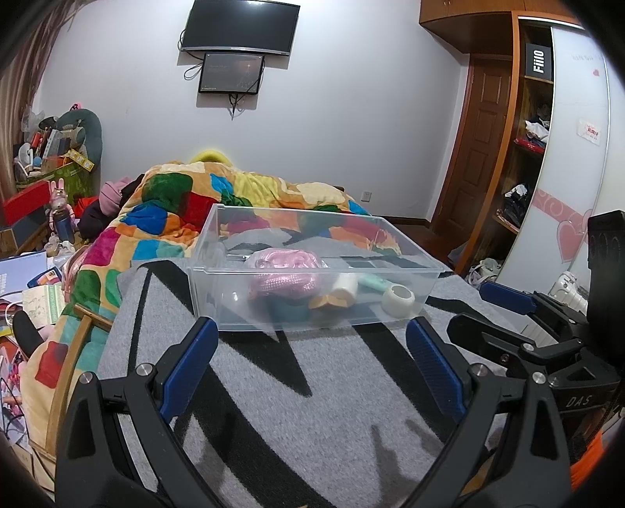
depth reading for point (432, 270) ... 24 cm
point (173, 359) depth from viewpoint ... 7 cm
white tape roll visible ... 1
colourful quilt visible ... 1
